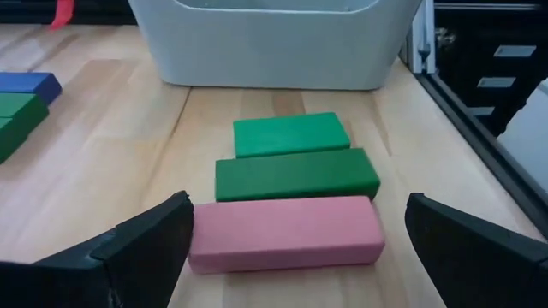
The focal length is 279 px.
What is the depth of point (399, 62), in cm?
24.8
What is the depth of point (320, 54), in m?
0.18
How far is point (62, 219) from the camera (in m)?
0.12
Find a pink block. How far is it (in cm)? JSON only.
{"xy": [284, 232], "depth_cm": 10.7}
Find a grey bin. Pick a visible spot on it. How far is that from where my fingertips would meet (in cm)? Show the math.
Where the fingertips would meet: at (302, 205), depth ≈ 11.0 cm
Grey bin: at (274, 38), depth ≈ 17.7 cm
Forward = object depth - fingertip depth = 17.7 - 11.0 = 6.7 cm
Right of the fingertips ≈ -1.1 cm
Down from the fingertips ≈ -9.4 cm
Distance = √(forward² + right² + down²) = √(6.7² + (-1.1)² + (-9.4)²) = 11.6 cm
